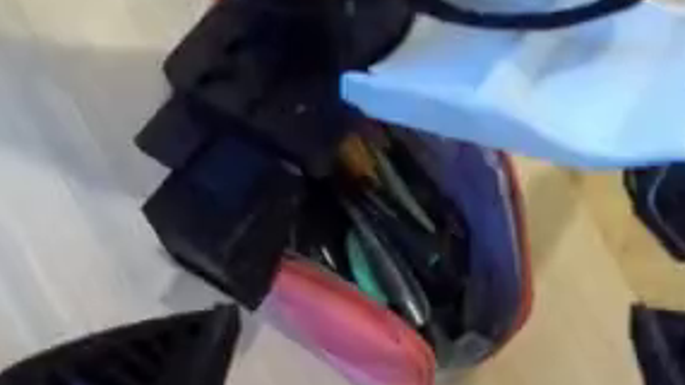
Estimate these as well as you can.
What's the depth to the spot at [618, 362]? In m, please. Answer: approximately 0.493 metres
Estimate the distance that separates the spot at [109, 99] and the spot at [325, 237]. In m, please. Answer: approximately 0.131 metres
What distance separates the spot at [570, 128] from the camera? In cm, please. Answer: approximately 21.1 centimetres
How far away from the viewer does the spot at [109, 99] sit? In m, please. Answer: approximately 0.464 metres
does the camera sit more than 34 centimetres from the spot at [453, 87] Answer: nope
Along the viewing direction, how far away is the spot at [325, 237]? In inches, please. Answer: approximately 17.4 inches
